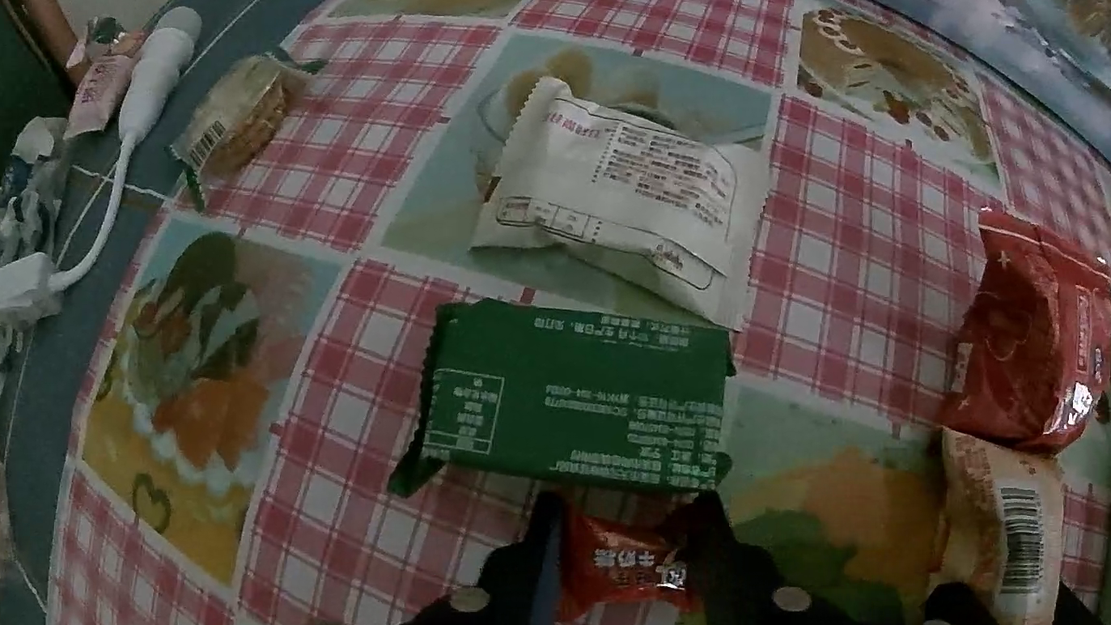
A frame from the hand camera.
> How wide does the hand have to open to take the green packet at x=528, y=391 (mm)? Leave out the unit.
41
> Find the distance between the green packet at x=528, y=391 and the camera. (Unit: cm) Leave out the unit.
11.2
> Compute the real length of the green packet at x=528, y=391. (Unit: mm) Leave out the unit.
72
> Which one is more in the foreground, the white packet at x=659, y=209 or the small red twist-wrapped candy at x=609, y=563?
small red twist-wrapped candy
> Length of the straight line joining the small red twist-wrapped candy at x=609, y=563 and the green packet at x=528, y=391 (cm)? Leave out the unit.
4.4
